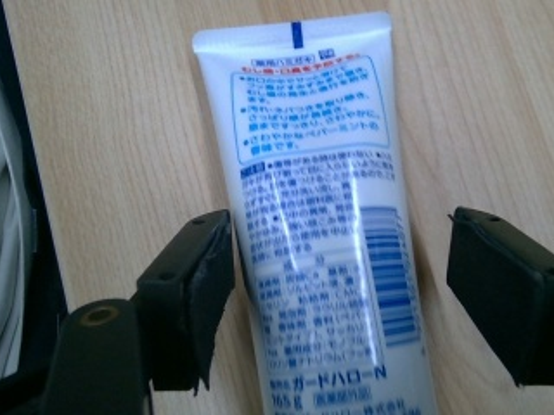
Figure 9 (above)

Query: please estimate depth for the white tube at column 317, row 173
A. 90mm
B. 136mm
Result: A
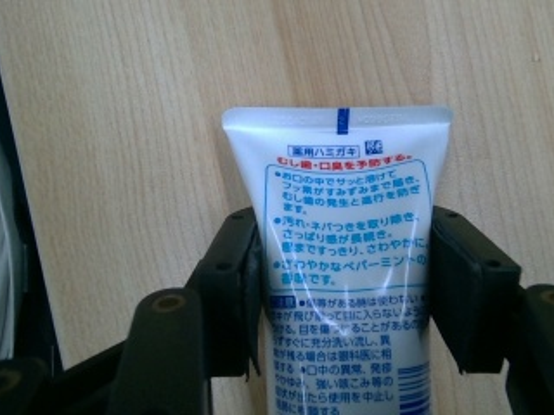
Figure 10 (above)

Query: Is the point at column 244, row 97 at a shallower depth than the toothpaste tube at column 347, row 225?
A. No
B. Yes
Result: A
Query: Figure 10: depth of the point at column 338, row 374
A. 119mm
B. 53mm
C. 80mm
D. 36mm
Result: C
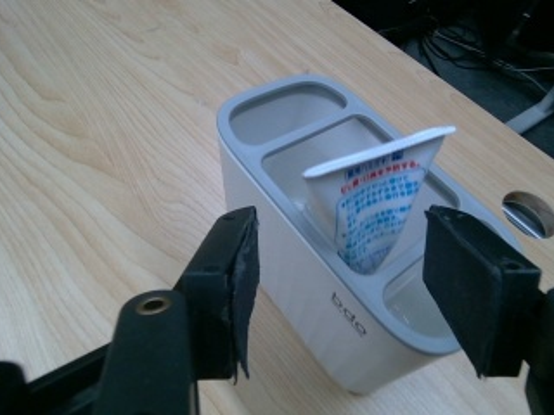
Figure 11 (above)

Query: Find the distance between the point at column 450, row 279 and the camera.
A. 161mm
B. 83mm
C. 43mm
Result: B
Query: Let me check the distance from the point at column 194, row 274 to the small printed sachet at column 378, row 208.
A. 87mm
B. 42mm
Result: A
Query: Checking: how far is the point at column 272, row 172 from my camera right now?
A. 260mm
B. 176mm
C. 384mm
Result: B
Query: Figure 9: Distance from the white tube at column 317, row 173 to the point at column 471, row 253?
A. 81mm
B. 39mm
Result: B
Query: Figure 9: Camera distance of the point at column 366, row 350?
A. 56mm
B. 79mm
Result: B
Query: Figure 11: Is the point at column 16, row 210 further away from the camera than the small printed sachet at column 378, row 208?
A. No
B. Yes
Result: B
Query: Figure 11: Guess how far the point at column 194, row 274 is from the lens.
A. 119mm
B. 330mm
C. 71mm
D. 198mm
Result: C
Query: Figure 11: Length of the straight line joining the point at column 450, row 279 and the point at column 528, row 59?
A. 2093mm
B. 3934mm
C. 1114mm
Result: A
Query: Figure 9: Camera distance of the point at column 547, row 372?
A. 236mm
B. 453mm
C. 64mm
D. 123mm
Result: C
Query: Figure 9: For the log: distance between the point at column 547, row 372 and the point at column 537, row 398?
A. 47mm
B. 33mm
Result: A
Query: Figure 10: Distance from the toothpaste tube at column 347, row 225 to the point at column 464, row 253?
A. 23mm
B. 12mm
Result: A
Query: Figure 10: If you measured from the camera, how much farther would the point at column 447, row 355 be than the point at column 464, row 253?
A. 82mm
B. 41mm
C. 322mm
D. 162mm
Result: B
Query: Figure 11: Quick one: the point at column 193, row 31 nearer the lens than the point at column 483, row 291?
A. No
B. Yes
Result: A
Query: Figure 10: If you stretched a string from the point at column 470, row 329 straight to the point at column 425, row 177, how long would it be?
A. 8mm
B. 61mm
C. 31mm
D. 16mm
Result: C
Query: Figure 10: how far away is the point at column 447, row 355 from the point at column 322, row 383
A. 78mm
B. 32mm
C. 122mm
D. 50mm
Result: D
